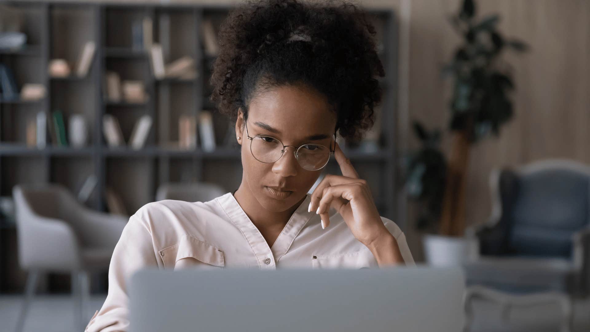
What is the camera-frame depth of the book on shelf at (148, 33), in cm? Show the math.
Edge pixels: (147, 16), (148, 50)
Physical size parallel to the image plane ≈ 28.3 cm
Size in pixels = √((148 − 147)² + (50 − 16)²) = 34 px
Focal length ≈ 550 px
Distance from the camera = focal length × physical size / size in pixels = 550 × 28.3 / 34 = 457.8 cm
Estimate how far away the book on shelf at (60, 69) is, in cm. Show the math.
Edge pixels: (48, 68), (70, 68)
Physical size parallel to the image plane ≈ 18.3 cm
Size in pixels = 70 − 48 = 22 px
Distance from the camera = focal length × physical size / size in pixels = 550 × 18.3 / 22 = 457.5 cm
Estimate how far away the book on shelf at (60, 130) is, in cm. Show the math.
Edge pixels: (57, 110), (62, 146)
Physical size parallel to the image plane ≈ 29.6 cm
Size in pixels = √((62 − 57)² + (146 − 110)²) = 36 px
Distance from the camera = focal length × physical size / size in pixels = 550 × 29.6 / 36 = 452.2 cm
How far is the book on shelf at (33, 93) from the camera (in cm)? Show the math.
Edge pixels: (20, 92), (46, 92)
Physical size parallel to the image plane ≈ 21.8 cm
Size in pixels = 46 − 20 = 26 px
Distance from the camera = focal length × physical size / size in pixels = 550 × 21.8 / 26 = 461.2 cm
